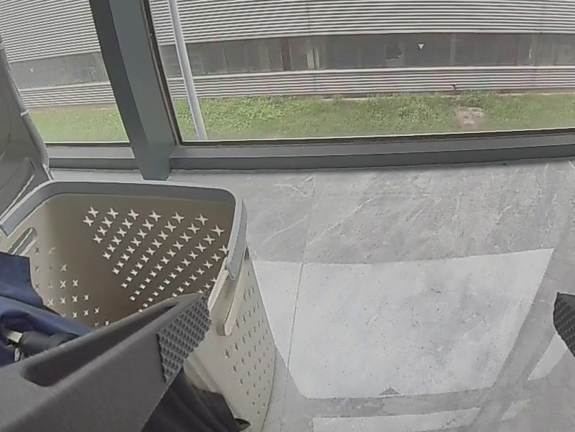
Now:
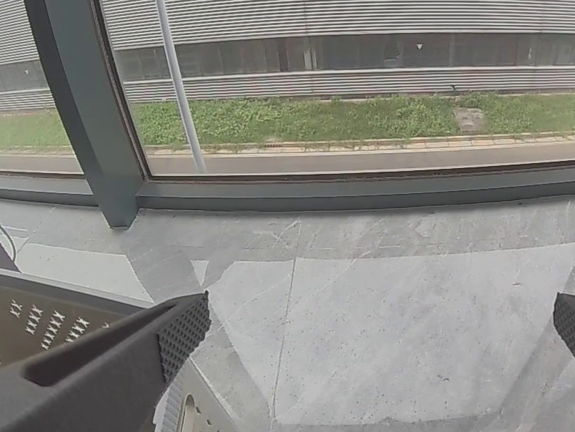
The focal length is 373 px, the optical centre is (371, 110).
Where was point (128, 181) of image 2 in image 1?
[162, 146]
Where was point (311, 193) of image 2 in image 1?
[323, 154]
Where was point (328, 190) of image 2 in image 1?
[338, 151]
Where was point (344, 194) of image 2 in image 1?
[352, 154]
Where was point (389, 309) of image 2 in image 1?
[391, 241]
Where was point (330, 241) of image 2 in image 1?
[340, 192]
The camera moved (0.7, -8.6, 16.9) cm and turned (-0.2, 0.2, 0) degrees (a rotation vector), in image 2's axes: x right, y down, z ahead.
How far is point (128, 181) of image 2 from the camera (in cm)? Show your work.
In image 1: (162, 146)
Lens distortion: too large to triangulate
Depth by eye: about 87.1 cm
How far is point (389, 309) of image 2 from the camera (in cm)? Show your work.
In image 1: (391, 241)
Lens distortion: too large to triangulate
Depth by eye: about 67.6 cm
